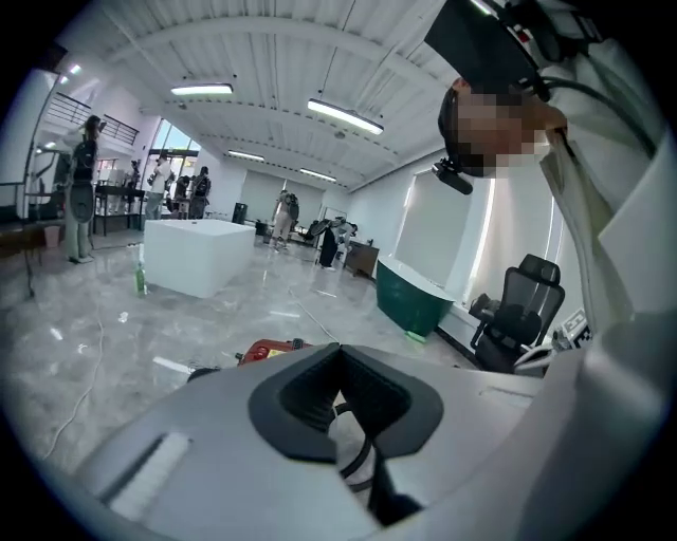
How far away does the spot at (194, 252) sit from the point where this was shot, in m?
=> 1.035 m.
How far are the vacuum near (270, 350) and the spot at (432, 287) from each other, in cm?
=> 193.5 cm.
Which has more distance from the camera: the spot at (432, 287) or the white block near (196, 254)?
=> The spot at (432, 287).
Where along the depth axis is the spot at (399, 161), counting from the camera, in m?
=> 3.055 m.
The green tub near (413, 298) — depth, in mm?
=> 1601 mm.
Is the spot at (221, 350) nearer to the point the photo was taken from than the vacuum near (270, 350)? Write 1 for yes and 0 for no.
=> 0
